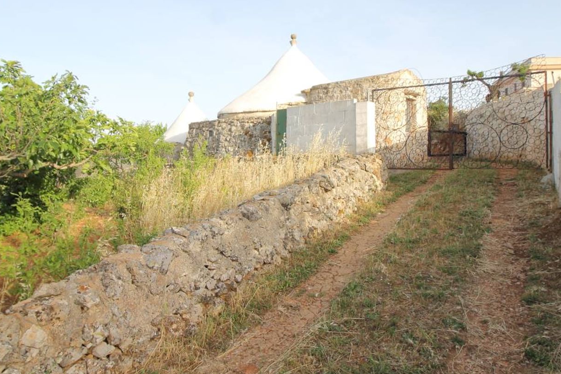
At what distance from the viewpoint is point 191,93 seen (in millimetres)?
24711

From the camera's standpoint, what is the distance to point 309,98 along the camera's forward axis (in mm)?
15666

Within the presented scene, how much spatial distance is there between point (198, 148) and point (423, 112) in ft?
32.3

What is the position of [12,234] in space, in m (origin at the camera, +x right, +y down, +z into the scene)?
(-3.23, 0.56, 5.30)

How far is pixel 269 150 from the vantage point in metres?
12.8

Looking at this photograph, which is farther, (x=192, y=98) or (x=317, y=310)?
(x=192, y=98)

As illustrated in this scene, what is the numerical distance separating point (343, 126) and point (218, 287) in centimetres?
661

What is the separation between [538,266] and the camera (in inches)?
169

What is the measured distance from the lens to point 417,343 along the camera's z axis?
3075 mm

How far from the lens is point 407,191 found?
8.84 meters

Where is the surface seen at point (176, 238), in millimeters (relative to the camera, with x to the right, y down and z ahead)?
(-941, 462, 3923)

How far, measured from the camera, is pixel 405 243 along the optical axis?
524 cm

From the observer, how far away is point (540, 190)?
744 cm

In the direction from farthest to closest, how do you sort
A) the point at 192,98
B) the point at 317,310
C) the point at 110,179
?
the point at 192,98
the point at 110,179
the point at 317,310

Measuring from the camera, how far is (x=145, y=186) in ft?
20.6

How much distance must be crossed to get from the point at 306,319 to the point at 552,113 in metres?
7.17

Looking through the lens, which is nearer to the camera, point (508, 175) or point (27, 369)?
point (27, 369)

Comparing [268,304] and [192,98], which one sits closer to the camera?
[268,304]

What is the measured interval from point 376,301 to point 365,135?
6.32 metres

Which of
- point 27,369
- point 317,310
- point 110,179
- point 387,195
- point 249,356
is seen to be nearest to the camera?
point 27,369

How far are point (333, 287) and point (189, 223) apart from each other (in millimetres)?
1751

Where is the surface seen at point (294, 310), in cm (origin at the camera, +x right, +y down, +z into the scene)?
(14, 113, 395)

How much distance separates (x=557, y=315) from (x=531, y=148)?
376 inches
